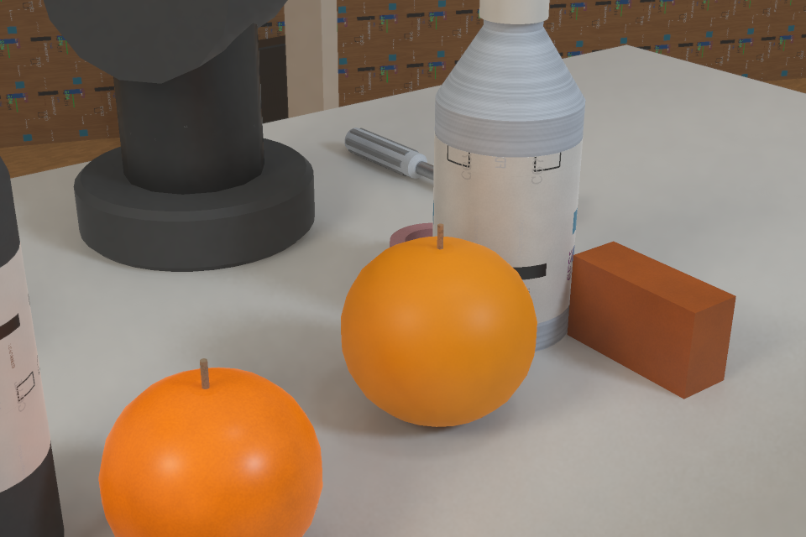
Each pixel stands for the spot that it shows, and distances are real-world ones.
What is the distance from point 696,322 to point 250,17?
0.899 feet

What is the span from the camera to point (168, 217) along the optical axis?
594 millimetres

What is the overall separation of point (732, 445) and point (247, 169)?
30.4 cm

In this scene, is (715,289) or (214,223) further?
(214,223)

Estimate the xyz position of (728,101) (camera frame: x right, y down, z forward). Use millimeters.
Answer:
(255, -132, 894)

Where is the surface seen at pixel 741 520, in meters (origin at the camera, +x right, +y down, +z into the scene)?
(0.125, 0.093, 0.420)

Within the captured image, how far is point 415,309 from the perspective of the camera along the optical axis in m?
0.44

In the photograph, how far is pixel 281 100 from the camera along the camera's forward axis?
3180mm

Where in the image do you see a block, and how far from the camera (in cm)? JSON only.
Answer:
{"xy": [651, 318], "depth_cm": 50.0}

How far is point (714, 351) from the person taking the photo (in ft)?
1.63

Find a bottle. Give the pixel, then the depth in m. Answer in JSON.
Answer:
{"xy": [513, 154], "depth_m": 0.488}

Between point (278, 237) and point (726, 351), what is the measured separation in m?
0.25

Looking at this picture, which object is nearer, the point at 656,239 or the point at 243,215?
the point at 243,215

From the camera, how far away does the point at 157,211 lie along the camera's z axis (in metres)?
0.59

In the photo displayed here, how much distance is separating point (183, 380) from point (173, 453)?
32 mm

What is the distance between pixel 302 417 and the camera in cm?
38.3

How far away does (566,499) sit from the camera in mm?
431

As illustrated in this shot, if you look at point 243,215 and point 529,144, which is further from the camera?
point 243,215

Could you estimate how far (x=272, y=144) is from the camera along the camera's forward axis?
690 mm
